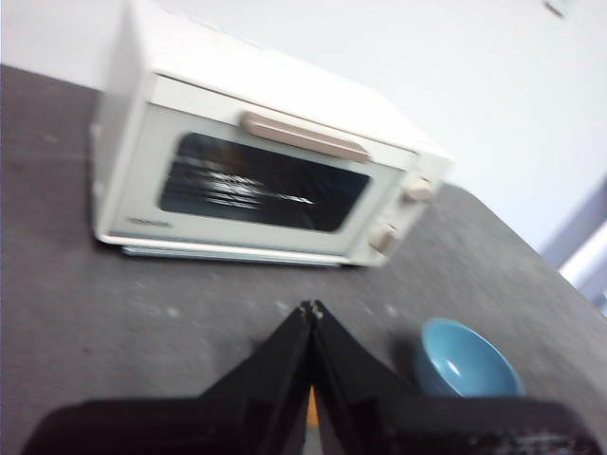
Euclidean distance to the oven at (256, 180) from fingertips: 32.3 cm
forward gripper travel left to the bowl at (466, 358): 32.2 cm
TCP line-up move for the bowl at (466, 358): right by 18.4 cm, down by 25.4 cm
